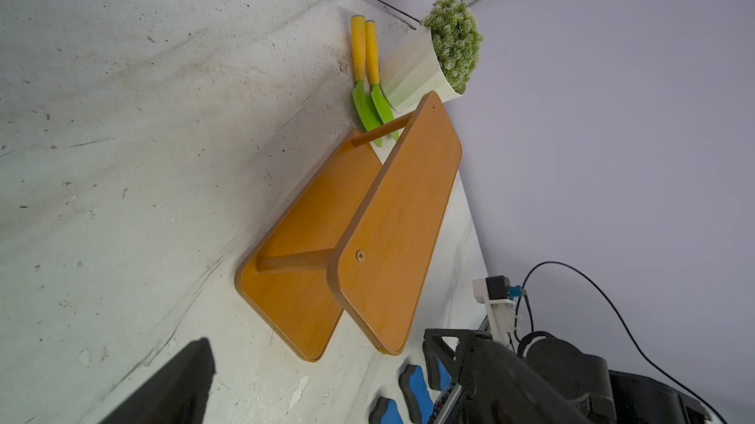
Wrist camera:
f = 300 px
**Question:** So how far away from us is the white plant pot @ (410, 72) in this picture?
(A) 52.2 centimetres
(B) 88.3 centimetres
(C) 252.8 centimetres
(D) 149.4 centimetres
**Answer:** A

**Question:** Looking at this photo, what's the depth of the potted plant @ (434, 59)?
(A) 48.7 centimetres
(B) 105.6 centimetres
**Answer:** A

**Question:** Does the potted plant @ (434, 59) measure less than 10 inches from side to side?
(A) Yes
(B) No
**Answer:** A

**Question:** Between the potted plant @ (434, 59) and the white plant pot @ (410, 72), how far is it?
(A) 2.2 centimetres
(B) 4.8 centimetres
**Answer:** B

